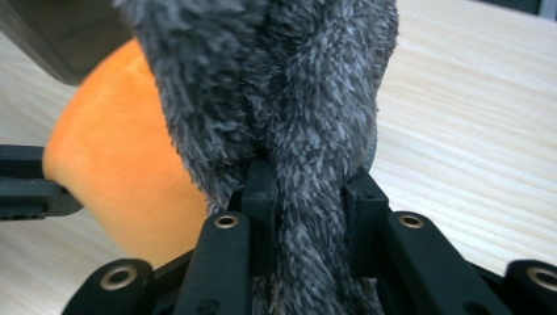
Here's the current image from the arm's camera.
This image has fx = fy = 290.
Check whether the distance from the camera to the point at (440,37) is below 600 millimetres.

yes

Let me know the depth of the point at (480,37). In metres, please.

0.300 metres

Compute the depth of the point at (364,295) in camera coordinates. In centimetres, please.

7.7 centimetres

